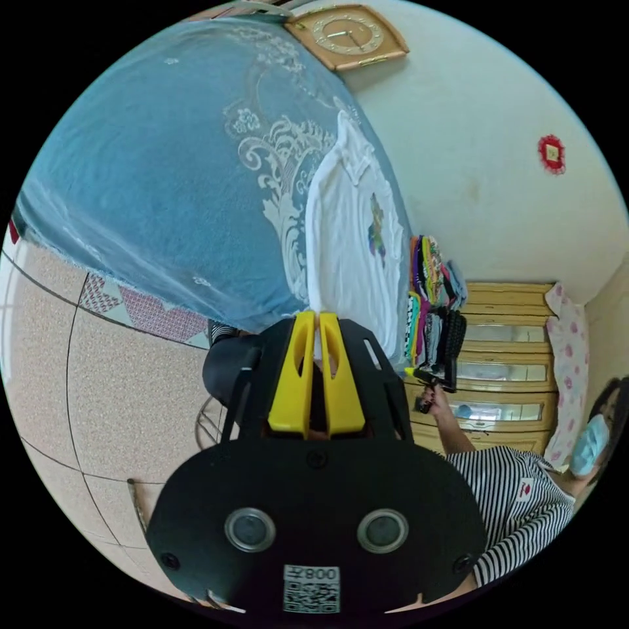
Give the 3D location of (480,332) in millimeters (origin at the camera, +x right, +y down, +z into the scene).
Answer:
(2623, 205, 2223)

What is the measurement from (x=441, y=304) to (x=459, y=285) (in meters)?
0.406

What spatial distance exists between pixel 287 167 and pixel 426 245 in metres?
1.812

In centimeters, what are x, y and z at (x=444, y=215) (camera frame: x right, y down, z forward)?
(145.4, -117.6, 158.1)

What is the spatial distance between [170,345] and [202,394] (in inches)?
15.75

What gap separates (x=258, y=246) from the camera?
11.57 inches

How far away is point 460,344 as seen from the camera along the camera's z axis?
1.652 m

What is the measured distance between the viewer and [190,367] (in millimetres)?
977

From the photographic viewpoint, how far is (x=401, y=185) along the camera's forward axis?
1424mm

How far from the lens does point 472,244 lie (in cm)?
177.8

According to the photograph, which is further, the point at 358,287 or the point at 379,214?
the point at 379,214

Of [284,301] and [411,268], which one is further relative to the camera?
[411,268]

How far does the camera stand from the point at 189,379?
3.165ft

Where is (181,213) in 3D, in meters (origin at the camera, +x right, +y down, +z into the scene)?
(-0.187, -0.146, 0.188)

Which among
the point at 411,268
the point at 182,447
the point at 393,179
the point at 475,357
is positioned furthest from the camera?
the point at 475,357

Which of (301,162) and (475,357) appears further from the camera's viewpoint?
(475,357)

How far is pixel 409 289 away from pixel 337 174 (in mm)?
1403

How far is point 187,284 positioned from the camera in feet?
1.017

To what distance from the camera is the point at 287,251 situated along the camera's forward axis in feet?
1.133

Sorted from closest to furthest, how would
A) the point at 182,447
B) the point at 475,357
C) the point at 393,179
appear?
the point at 182,447 → the point at 393,179 → the point at 475,357

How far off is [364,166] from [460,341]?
76.40 inches

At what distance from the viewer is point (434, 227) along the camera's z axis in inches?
70.67

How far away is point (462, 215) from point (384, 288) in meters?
1.741
